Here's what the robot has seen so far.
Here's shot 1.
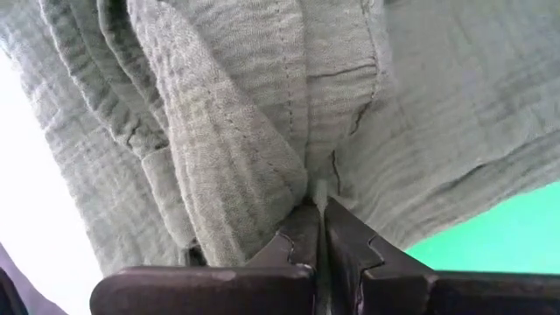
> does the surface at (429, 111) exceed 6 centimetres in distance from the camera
yes
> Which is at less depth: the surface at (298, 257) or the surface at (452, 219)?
the surface at (298, 257)
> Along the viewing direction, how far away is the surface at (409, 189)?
12.4 centimetres
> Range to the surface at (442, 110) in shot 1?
13.0 centimetres
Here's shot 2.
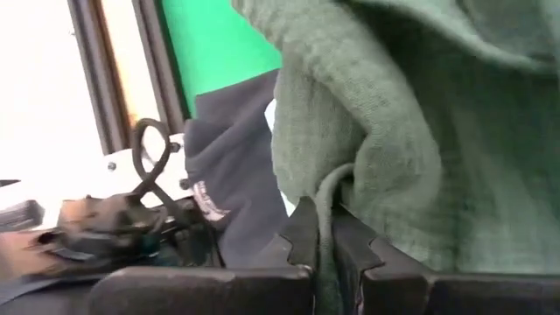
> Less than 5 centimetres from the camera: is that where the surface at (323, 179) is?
no
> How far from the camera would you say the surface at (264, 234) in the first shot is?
9.7 centimetres
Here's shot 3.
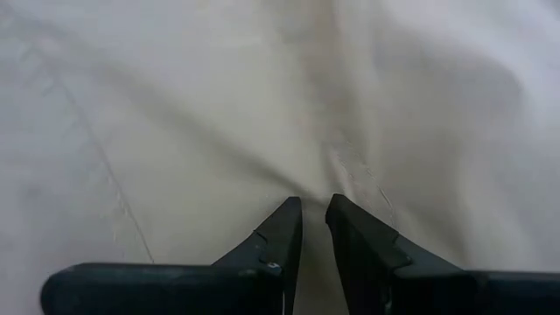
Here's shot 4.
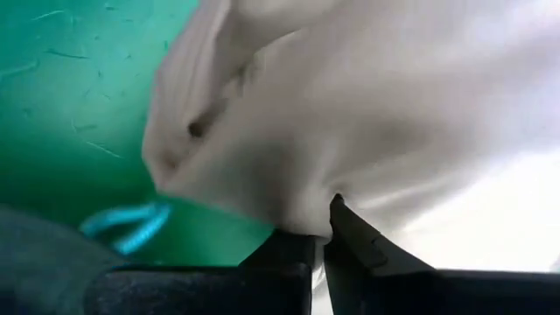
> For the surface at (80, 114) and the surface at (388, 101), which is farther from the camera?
the surface at (388, 101)
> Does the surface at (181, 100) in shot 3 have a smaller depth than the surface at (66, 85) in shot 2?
yes
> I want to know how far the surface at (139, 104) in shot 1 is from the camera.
12.3 centimetres
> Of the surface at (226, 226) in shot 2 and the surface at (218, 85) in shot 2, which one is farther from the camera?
the surface at (218, 85) in shot 2
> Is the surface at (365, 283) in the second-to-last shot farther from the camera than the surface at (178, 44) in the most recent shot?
no
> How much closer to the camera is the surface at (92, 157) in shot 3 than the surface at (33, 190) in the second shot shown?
13.0 centimetres
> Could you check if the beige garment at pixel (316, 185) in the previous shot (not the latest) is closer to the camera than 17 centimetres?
yes
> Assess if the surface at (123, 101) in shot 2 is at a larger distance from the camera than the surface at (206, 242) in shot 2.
yes
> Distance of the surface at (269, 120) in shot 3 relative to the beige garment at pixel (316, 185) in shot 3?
3.2 centimetres
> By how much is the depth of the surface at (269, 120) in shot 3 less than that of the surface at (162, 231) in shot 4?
2.4 centimetres
